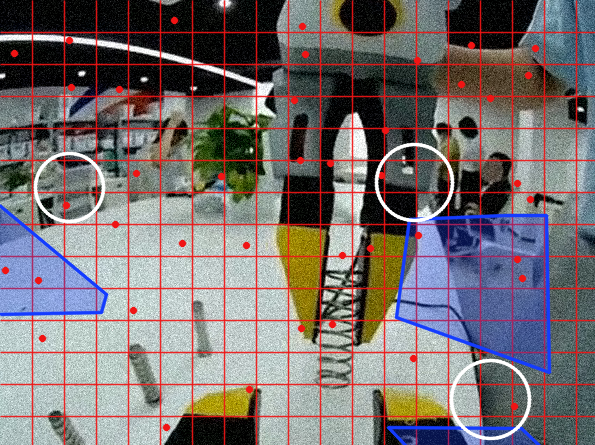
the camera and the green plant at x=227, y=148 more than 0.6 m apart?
yes

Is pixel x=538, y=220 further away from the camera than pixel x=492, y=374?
yes

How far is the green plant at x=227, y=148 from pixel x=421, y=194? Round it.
0.70 m

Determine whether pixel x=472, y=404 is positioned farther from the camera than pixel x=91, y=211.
no

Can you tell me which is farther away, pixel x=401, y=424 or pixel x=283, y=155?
pixel x=283, y=155

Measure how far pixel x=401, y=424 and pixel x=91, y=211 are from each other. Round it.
3.37 m

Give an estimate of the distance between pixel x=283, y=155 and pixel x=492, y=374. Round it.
0.28 m

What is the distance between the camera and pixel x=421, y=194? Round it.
0.12 m

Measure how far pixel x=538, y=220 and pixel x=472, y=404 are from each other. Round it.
4.46 m

